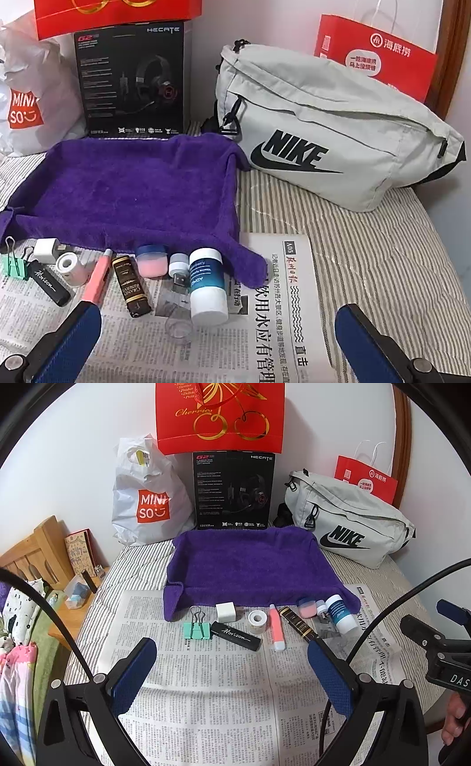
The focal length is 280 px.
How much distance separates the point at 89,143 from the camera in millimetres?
445

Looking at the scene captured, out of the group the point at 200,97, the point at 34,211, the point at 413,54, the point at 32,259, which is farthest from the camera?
the point at 200,97

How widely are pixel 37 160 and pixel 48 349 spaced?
0.543 meters

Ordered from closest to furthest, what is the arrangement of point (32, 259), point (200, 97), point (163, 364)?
point (163, 364)
point (32, 259)
point (200, 97)

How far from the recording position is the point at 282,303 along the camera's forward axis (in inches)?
10.79

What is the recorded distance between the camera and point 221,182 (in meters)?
0.421

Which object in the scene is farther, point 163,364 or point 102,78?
point 102,78

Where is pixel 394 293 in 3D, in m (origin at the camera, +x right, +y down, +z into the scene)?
(0.208, 0.123, 0.294)

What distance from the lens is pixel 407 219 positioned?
0.415 meters

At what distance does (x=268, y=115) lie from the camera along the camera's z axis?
1.317 ft

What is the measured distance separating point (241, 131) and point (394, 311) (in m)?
0.338

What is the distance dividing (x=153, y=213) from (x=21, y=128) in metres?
0.350

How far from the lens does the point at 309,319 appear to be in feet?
0.858

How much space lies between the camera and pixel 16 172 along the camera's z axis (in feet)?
1.396

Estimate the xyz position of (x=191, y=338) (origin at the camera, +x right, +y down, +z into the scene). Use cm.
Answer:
(-4.2, 14.1, 23.7)

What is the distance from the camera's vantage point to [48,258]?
0.893 feet

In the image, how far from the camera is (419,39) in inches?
17.84

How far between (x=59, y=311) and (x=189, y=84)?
0.472 m

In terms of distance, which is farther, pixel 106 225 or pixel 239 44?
pixel 239 44

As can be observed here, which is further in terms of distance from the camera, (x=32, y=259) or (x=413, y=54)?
(x=413, y=54)

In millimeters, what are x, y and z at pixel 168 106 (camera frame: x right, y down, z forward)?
(-122, -163, 490)

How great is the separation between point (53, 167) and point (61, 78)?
0.575 feet

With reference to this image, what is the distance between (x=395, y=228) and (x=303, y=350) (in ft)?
0.887
